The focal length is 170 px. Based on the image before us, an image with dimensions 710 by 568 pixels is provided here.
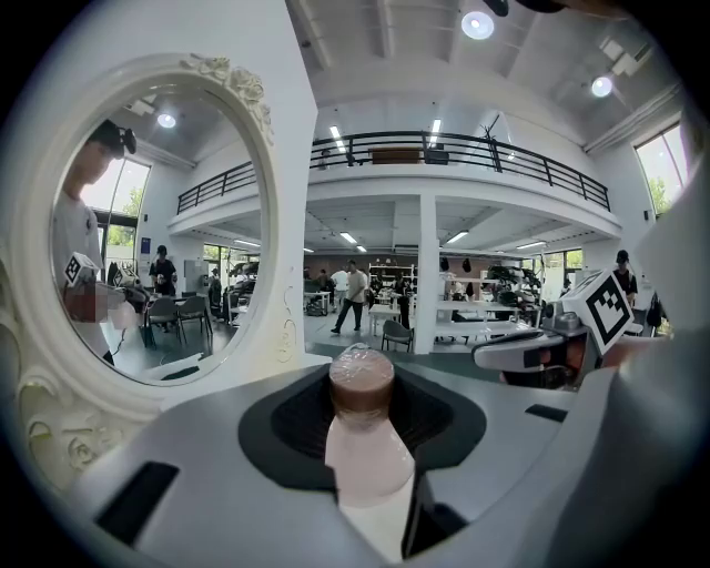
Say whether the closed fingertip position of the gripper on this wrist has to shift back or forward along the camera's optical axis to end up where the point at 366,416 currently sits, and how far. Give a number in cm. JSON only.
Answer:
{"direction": "back", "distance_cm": 2.3}

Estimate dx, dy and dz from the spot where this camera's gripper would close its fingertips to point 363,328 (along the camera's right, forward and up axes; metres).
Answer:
(0.153, 3.654, -1.012)

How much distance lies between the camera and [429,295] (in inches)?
85.83

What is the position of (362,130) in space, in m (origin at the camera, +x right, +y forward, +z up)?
(0.153, 3.466, 3.959)

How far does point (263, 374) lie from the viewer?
382mm

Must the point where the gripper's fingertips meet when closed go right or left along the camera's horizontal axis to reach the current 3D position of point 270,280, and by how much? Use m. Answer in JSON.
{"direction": "left", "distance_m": 0.238}

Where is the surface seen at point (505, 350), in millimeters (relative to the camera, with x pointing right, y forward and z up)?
(157, 135, -71)

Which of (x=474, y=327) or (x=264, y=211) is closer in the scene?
(x=264, y=211)

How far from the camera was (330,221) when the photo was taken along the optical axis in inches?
152.39

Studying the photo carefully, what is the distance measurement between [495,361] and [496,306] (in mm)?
2961

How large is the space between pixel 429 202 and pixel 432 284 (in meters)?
1.15

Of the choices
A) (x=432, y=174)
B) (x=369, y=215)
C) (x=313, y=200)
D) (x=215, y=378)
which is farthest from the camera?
(x=369, y=215)

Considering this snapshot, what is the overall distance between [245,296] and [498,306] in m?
4.88

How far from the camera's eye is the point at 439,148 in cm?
223.9

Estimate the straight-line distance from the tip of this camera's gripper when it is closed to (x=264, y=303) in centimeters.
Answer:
38.1

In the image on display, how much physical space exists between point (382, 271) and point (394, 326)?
9.436 ft

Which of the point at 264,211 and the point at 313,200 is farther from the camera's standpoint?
the point at 313,200

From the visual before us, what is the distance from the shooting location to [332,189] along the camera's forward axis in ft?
7.64

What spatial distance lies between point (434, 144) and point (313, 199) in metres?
2.27

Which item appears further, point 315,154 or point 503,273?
point 315,154

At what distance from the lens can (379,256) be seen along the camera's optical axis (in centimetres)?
506.9

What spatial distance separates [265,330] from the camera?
1.299 ft

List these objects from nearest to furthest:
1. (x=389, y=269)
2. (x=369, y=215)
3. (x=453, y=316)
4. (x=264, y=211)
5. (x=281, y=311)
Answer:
(x=264, y=211) → (x=281, y=311) → (x=453, y=316) → (x=369, y=215) → (x=389, y=269)

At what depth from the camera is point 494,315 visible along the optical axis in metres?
2.71

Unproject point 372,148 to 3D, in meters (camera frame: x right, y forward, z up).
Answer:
(0.269, 2.387, 2.281)

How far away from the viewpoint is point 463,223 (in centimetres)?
340.8

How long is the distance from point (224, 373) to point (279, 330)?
213 mm
